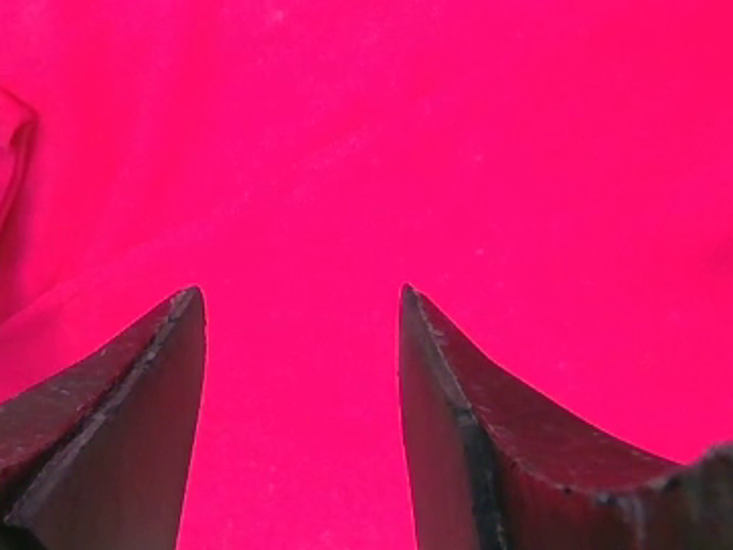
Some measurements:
how far do the fingers have to go forward to get to the cloth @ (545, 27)
A: 15.3 cm
B: 10.7 cm
Answer: B
My fingers vs the cloth: how far apart, left to right?
A: 6.8 cm to the right
B: 6.8 cm to the left
Answer: A
